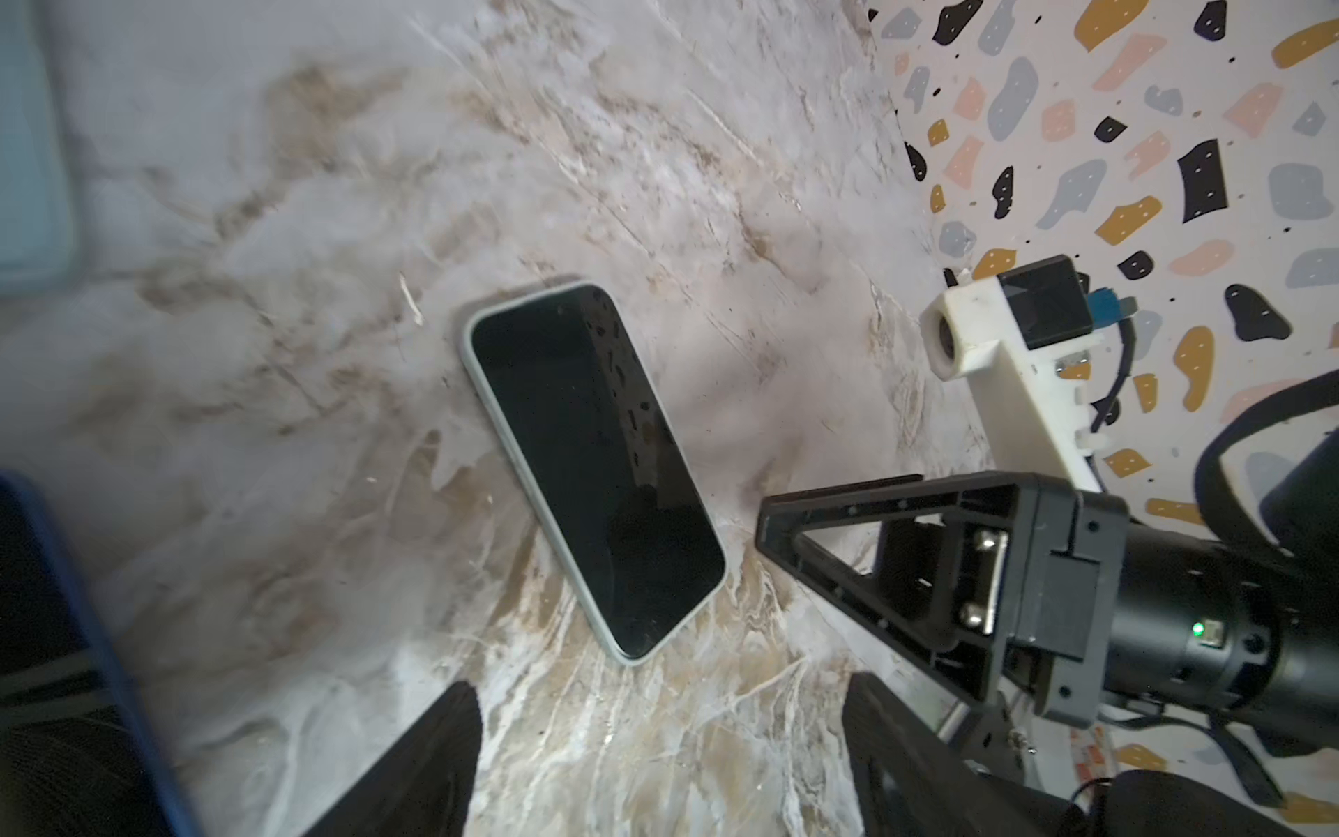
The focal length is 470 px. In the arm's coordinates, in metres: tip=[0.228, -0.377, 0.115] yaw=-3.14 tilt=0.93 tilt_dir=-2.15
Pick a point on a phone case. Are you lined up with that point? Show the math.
Phone case: pixel (513, 303)
Going straight down, the gripper lands at: (497, 642)
Gap right in the image ≈ -0.009 m, after correcting for the viewing angle (in raw pixels, the point is right of the landing spot)
Gap up in the image ≈ 0.125 m
Image right, in the arm's axes = (cos(yaw), sin(yaw)) = (cos(-3.14), sin(-3.14)) = (-1.000, -0.002)
Image up, in the arm's axes = (-sin(yaw), cos(yaw)) = (0.002, -1.000)
Move = gap right · image right + gap up · image up = -0.009 · (-1.000, -0.002) + 0.125 · (0.002, -1.000) = (0.009, -0.125) m
Target = tip + move = (0.228, -0.377) + (0.009, -0.125) = (0.237, -0.502) m
Length of the move = √(0.009² + (-0.125)²) = 0.125 m
Lined up (within 0.02 m)? 0.125 ≥ 0.02, so no
